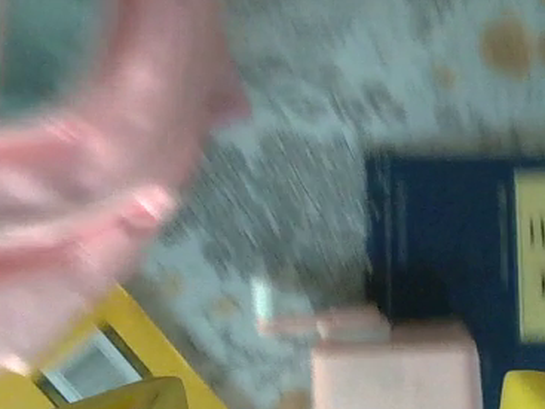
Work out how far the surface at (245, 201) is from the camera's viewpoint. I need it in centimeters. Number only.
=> 30.7
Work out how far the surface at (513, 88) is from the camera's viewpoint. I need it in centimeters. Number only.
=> 35.2
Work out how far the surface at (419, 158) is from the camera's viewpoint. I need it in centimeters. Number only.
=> 32.1
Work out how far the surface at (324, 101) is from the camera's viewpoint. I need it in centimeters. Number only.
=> 31.8
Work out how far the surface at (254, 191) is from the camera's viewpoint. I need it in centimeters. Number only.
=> 30.8
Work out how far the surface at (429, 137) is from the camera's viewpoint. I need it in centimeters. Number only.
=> 33.6
